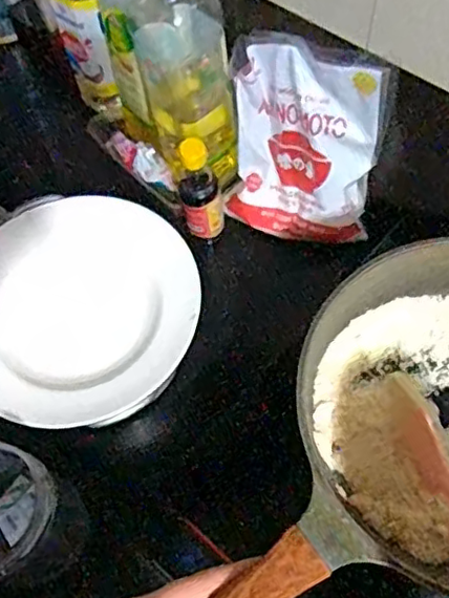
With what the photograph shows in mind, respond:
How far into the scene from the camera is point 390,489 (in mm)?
423

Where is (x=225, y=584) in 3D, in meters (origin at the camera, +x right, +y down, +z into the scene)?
(0.000, 0.158, 0.349)

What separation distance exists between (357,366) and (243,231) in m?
0.259

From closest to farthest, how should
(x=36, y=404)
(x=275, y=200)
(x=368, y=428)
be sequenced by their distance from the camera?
(x=368, y=428)
(x=36, y=404)
(x=275, y=200)

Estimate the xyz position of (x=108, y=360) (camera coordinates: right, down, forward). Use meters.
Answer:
(-0.098, 0.052, 0.535)

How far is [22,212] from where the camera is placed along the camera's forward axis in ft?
1.971

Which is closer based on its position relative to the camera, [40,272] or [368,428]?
[368,428]

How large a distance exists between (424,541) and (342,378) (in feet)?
0.407

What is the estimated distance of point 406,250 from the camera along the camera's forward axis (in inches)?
18.49

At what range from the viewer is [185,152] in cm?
57.2

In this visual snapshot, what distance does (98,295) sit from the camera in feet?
1.851

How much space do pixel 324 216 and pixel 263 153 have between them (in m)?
0.092

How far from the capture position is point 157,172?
0.686m

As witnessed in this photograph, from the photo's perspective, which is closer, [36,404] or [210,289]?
[36,404]

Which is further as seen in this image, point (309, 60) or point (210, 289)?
point (210, 289)

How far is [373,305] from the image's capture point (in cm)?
48.9

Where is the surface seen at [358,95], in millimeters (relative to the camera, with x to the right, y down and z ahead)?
(116, -176, 553)

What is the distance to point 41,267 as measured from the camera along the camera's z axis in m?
0.577

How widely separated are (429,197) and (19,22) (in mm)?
575

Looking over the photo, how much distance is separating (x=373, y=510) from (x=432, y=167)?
323mm

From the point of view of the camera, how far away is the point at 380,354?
0.482 m

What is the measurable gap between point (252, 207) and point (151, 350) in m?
0.219

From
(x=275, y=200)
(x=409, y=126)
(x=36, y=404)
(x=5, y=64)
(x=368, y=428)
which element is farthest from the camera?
(x=5, y=64)
